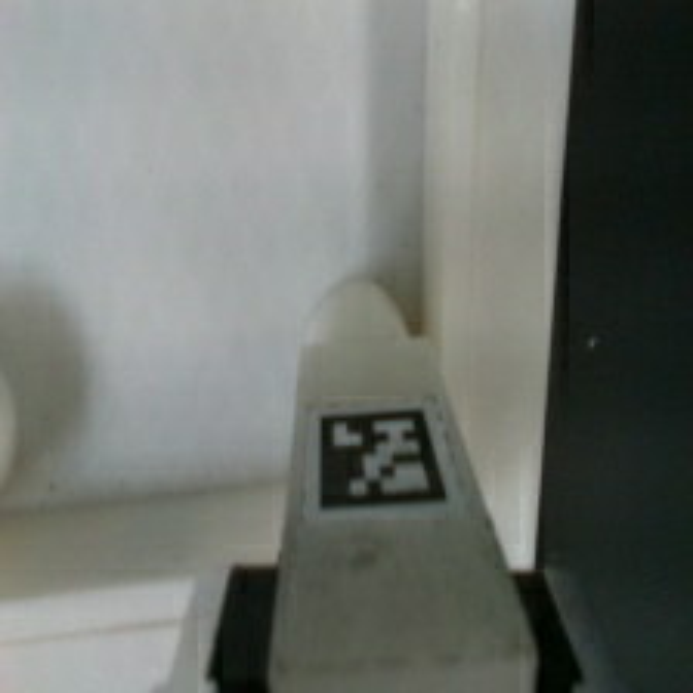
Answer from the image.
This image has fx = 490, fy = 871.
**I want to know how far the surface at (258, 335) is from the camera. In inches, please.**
Somewhere near 5.6 inches.

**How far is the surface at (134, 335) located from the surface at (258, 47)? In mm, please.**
They're about 58 millimeters apart.

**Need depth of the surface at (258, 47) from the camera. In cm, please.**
Maybe 12.9 centimeters.

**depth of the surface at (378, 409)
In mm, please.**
The camera is 87 millimeters from the surface at (378, 409).

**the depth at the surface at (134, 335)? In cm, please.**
Maybe 14.0 centimeters.

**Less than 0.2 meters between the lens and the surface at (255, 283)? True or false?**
true

